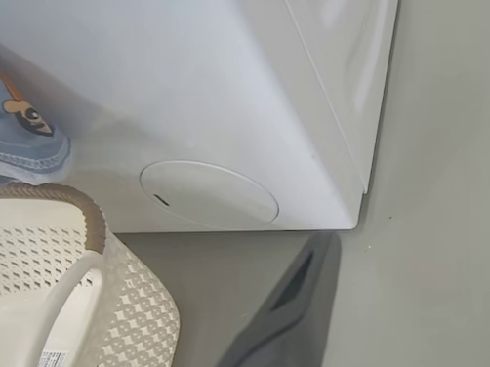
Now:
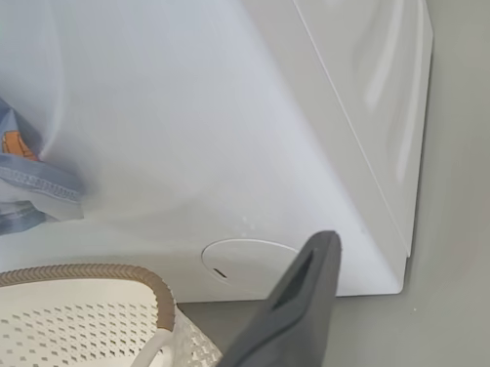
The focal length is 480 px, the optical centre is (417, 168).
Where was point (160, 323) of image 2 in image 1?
[88, 244]
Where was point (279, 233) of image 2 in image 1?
[228, 158]
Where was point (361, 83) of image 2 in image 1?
out of view
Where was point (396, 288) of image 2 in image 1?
[350, 224]
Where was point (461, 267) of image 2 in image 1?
[419, 205]
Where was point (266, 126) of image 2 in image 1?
[204, 27]
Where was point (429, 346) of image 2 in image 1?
[383, 282]
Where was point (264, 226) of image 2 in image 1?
[206, 149]
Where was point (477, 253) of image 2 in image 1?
[437, 191]
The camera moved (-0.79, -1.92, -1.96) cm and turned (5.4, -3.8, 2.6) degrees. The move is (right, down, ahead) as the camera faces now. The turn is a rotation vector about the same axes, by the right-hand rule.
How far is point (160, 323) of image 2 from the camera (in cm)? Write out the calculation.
In image 1: (88, 244)
Lens distortion: small
With the camera's turn undone = (88, 244) rotated by (-5.4, 3.8, -2.6) degrees = (131, 301)
Disparity in x = 131 - 160 = -29 px
Pixels from centre = 131 - 417 = -286 px
Depth = (focal length · move right - pixels from centre · move ahead) / disparity = (480 · (-0.79) - (-286) · (-1.96)) / (-29) = (-379.2 - 560.56) / (-29) = -939.76 / (-29) = 32.4 cm
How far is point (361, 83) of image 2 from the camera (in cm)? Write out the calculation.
In image 1: out of view, so can't triangulate
Estimated depth ≈ 36.0 cm
